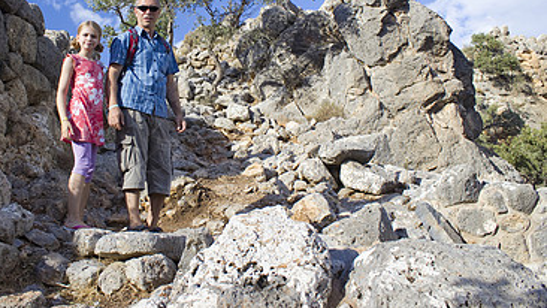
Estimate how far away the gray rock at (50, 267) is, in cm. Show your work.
Endpoints: (35, 268), (67, 268)
True span ≈ 21.9 cm
Span in the image = 67 - 35 = 32 px
Focal length ≈ 460 px
Depth = focal length · true span / span in the image = 460 · 21.9 / 32 = 314.8 cm
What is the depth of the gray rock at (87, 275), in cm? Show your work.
Endpoints: (66, 268), (103, 268)
True span ≈ 25.3 cm
Span in the image = 103 - 66 = 37 px
Depth = focal length · true span / span in the image = 460 · 25.3 / 37 = 314.5 cm
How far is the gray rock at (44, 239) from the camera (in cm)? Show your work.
Endpoints: (24, 234), (60, 246)
True span ≈ 30.1 cm
Span in the image = √((60 - 24)² + (246 - 234)²) = 38 px
Depth = focal length · true span / span in the image = 460 · 30.1 / 38 = 364.4 cm
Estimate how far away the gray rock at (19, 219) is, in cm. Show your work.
Endpoints: (11, 203), (28, 232)
True span ≈ 26.9 cm
Span in the image = √((28 - 11)² + (232 - 203)²) = 34 px
Depth = focal length · true span / span in the image = 460 · 26.9 / 34 = 363.9 cm
